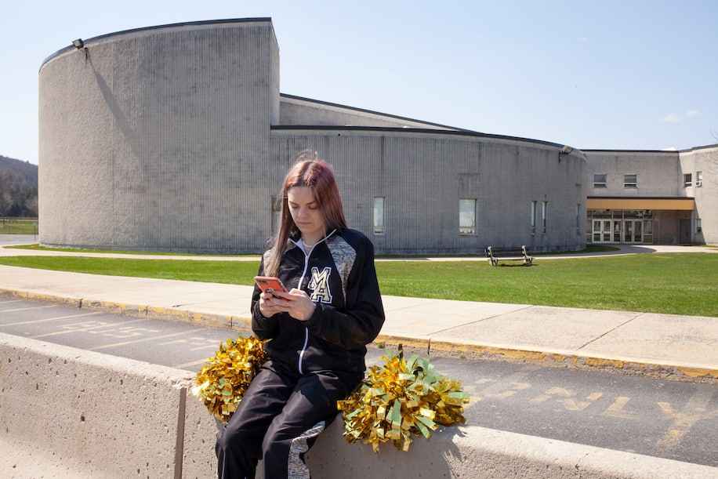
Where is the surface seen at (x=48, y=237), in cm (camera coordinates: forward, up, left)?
(4019, 15, 1951)

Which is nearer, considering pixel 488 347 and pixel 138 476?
pixel 138 476

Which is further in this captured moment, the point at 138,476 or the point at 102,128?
the point at 102,128

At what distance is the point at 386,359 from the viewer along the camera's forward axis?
316 cm

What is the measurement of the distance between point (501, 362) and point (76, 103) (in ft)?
116

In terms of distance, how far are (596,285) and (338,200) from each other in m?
14.2

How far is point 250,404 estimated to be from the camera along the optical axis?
3.18m

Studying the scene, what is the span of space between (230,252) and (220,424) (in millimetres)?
30017

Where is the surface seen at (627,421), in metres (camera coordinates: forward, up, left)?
(5.43, -1.55, -2.28)

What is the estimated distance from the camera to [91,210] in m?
35.8

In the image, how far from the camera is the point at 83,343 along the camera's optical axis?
8.79 m

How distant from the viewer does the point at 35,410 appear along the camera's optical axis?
4.19m

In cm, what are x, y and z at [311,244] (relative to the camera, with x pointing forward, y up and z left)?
(359, -3, 27)

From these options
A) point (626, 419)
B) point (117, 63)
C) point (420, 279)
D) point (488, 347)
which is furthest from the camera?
point (117, 63)

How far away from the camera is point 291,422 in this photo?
2986 mm

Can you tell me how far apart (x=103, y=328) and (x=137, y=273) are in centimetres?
985

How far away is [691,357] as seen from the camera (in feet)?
23.7

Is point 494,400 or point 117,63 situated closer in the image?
point 494,400

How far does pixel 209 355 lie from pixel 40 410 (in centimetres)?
393

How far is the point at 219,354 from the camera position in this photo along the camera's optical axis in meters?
3.55

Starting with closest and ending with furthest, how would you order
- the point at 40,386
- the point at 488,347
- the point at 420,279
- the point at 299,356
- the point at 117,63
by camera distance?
the point at 299,356
the point at 40,386
the point at 488,347
the point at 420,279
the point at 117,63

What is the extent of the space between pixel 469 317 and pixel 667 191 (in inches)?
2182

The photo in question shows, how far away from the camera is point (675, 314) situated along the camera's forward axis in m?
10.6
